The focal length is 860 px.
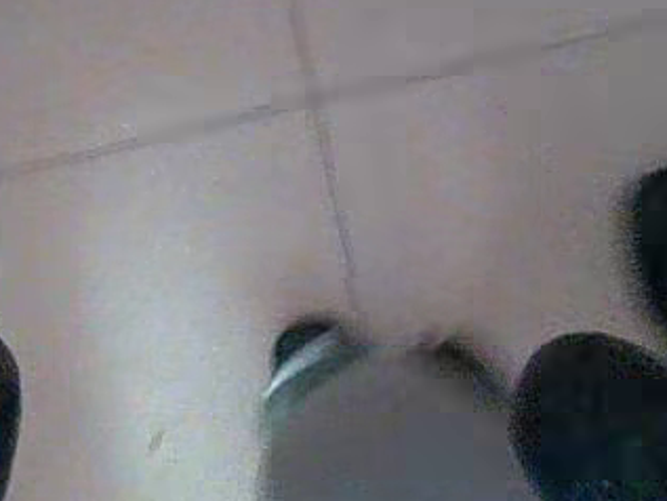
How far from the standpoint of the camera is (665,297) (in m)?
0.616

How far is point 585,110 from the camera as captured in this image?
622 mm

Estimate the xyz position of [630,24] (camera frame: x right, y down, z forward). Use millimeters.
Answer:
(198, -153, 622)

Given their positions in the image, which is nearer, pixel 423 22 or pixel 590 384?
pixel 590 384

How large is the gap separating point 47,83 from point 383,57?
9.52 inches

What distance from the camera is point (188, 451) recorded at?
23.93 inches

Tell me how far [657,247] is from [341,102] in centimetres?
23.9

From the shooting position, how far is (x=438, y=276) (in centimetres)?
61.5

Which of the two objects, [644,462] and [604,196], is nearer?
[644,462]

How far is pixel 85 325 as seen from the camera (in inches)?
23.93

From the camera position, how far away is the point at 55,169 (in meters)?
0.607

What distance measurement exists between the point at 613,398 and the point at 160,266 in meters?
0.542

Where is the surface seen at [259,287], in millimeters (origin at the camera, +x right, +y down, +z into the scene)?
(-54, 26, 611)

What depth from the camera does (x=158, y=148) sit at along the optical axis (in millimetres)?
610

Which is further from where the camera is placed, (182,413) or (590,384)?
(182,413)

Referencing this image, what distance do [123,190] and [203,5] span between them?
0.469 ft

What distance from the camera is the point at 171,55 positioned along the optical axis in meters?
0.610

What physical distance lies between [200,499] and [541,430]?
546 millimetres

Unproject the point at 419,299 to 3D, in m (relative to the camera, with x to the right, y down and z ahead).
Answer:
(0.059, 0.035, 0.615)

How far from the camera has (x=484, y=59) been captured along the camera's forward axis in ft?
2.028
